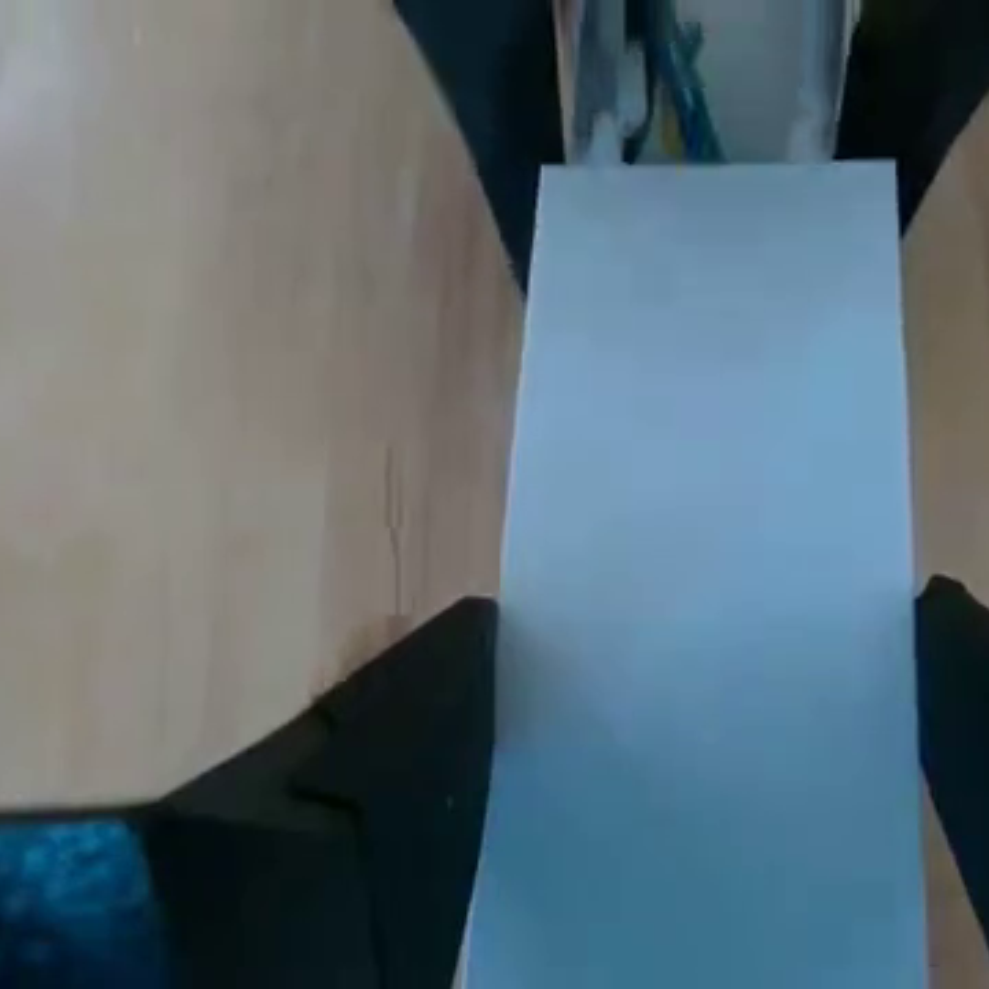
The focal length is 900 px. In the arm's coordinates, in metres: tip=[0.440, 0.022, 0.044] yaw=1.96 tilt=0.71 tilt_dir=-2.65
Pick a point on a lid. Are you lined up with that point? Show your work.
Lid: pixel (699, 550)
Where the gripper would land if it went straight down: (714, 648)
Offset right in the picture ≈ -0.002 m
Offset up in the picture ≈ 0.009 m
Picture right, in the arm's axes = (cos(yaw), sin(yaw)) = (cos(1.96), sin(1.96)) = (-0.379, 0.925)
Picture up, in the arm's axes = (-sin(yaw), cos(yaw)) = (-0.925, -0.379)
Move = offset right × picture right + offset up × picture up = -0.002 × (-0.379, 0.925) + 0.009 × (-0.925, -0.379) = (-0.008, -0.005) m
Goal = tip + move = (0.440, 0.022) + (-0.008, -0.005) = (0.432, 0.017) m
Length of the move = √((-0.008)² + (-0.005)²) = 0.009 m
Lined up (within 0.02 m)? 0.009 < 0.02, so yes
